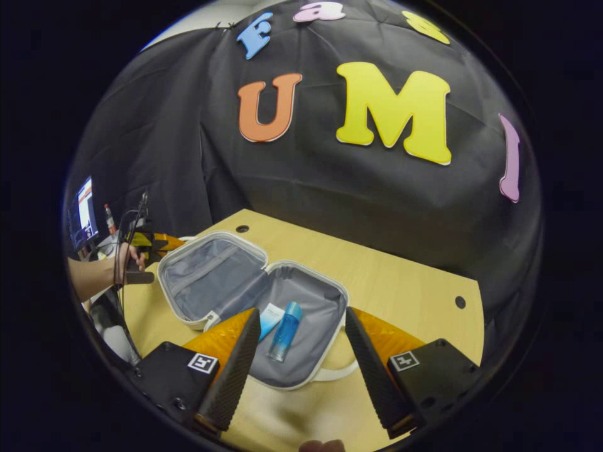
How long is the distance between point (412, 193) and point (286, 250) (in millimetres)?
439

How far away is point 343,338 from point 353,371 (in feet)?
0.290

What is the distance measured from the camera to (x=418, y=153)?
49.1 cm

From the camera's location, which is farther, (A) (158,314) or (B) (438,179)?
(B) (438,179)

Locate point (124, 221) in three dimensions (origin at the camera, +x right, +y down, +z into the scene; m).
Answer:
(-0.903, -0.055, 0.757)

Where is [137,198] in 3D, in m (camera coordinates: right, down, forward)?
(-0.740, -0.169, 0.707)

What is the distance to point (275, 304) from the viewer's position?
41.7 cm

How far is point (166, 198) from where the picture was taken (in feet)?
2.369

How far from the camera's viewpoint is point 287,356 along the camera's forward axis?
0.309 metres

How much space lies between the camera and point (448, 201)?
0.513 meters

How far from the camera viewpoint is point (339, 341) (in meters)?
0.355

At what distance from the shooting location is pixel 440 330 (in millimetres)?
359

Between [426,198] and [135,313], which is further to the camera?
[426,198]

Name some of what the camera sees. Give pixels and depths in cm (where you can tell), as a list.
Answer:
- white-and-blue tube [270,312]: 39.0 cm
- white suitcase [186,317]
- monitor [85,211]
- wooden table [402,289]: 50.3 cm

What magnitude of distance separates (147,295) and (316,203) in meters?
0.635

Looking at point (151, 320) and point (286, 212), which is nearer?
point (151, 320)

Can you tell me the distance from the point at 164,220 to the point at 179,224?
0.244 ft

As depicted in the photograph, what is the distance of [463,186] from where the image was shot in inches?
18.27
